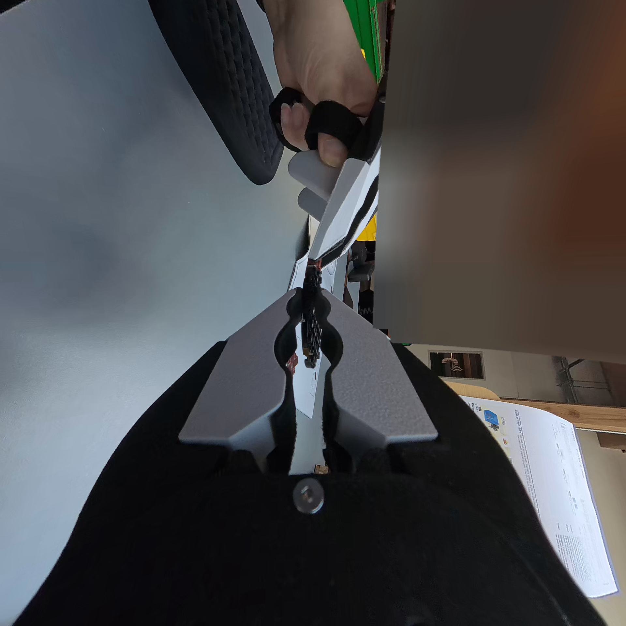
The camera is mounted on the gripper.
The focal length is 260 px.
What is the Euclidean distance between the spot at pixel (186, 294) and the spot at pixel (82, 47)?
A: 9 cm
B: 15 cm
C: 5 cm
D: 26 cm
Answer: B
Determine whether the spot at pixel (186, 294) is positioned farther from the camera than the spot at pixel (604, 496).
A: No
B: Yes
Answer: A
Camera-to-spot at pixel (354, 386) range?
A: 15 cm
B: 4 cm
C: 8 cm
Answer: C
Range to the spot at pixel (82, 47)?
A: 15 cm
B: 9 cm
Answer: A
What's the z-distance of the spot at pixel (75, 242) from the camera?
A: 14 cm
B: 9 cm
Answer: A
